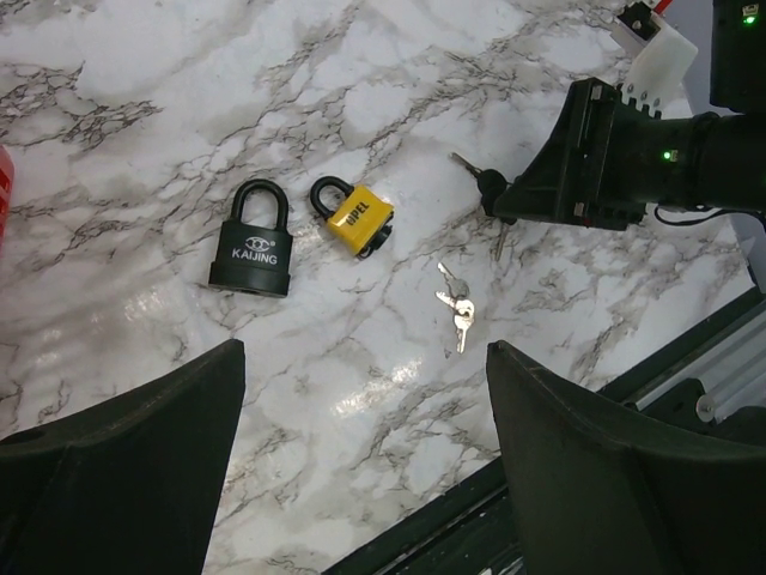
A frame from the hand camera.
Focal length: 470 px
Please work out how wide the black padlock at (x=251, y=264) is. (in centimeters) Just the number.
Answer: 5.0
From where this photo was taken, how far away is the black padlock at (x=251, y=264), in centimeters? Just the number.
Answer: 33.8
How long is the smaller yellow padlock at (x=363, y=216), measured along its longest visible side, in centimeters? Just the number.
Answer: 7.1
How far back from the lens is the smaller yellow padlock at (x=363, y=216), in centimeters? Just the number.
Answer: 36.9
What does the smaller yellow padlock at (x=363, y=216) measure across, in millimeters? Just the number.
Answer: 45
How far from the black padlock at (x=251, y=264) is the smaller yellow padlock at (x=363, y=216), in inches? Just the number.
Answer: 3.7
